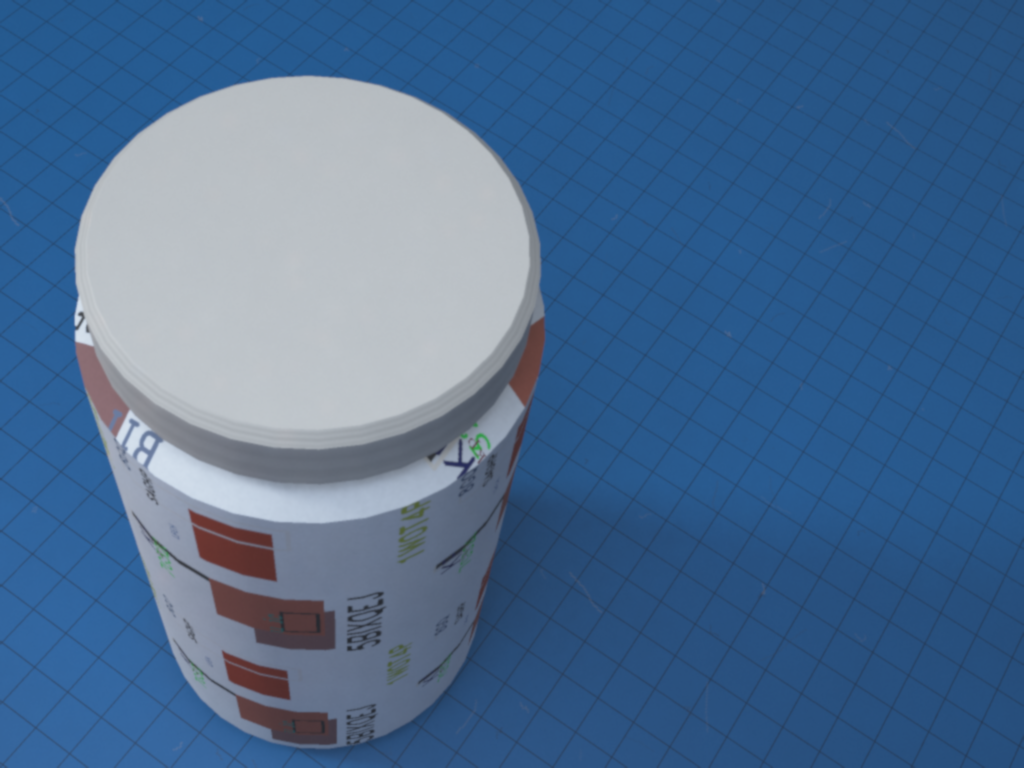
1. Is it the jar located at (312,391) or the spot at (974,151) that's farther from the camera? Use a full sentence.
Ranking the jar located at (312,391) and the spot at (974,151) by depth, the farther comes out as the spot at (974,151).
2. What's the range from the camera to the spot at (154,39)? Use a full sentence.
The camera sees the spot at (154,39) at a depth of 417 mm.
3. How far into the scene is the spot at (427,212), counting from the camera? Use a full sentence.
Along the camera's viewing axis, the spot at (427,212) is 204 mm out.
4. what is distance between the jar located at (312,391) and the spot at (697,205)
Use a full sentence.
The straight-line distance between the jar located at (312,391) and the spot at (697,205) is 244 mm.
